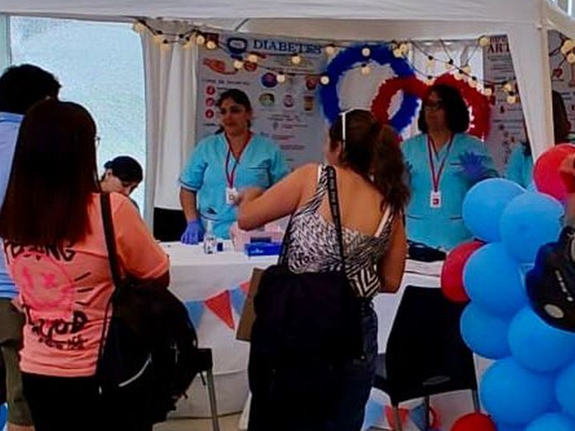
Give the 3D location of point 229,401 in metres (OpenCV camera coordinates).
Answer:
(-0.24, 0.79, 4.05)

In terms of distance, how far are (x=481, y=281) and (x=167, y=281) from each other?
1023 mm

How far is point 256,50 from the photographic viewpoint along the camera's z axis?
5394 mm

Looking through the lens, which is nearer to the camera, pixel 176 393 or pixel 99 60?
pixel 176 393

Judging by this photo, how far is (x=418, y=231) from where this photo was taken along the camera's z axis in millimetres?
4408

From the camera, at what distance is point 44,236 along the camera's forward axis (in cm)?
211

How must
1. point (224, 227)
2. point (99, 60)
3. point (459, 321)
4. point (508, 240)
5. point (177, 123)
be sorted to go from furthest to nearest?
point (99, 60)
point (177, 123)
point (224, 227)
point (459, 321)
point (508, 240)

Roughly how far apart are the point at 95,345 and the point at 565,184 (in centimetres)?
140

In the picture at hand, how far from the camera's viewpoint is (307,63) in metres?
5.51

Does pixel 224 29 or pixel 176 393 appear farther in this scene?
pixel 224 29

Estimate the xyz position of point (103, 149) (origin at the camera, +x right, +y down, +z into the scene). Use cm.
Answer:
(-139, -50, 744)

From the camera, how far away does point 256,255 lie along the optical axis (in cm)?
388

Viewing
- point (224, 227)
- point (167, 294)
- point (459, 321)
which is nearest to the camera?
point (167, 294)

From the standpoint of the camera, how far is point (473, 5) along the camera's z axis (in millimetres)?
3578

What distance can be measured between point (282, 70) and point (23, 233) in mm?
3486

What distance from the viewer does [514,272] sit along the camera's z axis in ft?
9.22

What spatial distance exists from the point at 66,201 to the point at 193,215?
260cm

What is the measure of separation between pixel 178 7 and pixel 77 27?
3774 mm

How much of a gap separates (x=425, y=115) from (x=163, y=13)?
1.26m

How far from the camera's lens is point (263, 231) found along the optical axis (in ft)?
13.7

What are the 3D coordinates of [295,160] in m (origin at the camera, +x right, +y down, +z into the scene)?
(0.05, -0.31, 5.49)

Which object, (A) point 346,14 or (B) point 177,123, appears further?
(B) point 177,123

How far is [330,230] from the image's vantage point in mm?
2360
